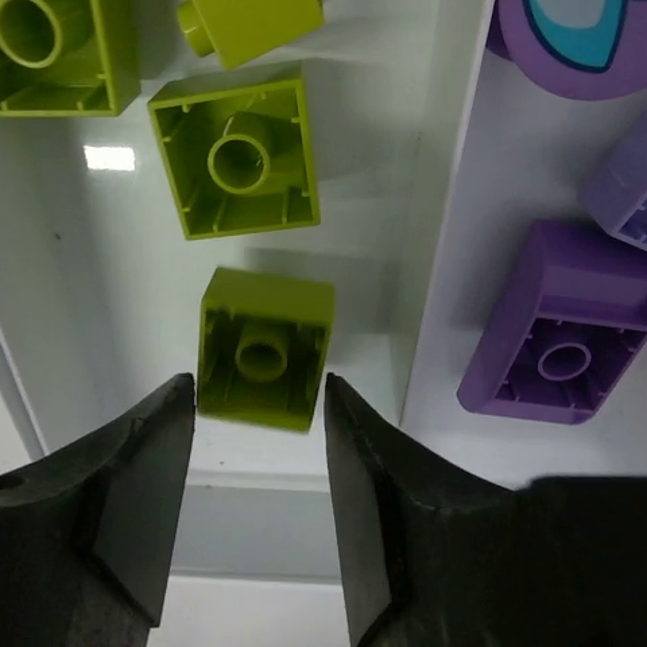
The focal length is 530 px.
### If a plate must go to the right of both the purple brick located at (578,309) and the green curved brick located at (267,322) in the image, which one must it go beside, the purple brick located at (578,309) or the green curved brick located at (267,322)?
the purple brick

### Someone told to hand over the left one of the green curved brick located at (267,322) and the purple brick located at (578,309), as seen in this photo, gives the green curved brick located at (267,322). Was that wrong?
no

